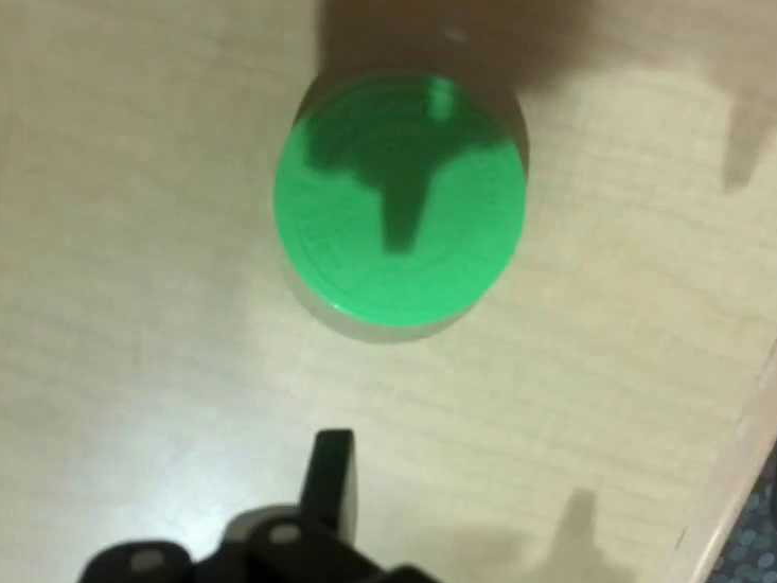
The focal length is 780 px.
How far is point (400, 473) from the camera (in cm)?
25.9
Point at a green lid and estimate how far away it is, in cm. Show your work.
Pixel: (399, 189)
Opposite edges: (400, 74), (400, 325)
Size in pixels = 325 - 74 = 251 px
True size ≈ 6.3 cm
Depth = focal length · true size / size in pixels = 780 · 6.3 / 251 = 19.6 cm
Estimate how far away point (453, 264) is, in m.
0.203
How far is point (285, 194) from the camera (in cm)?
19.4
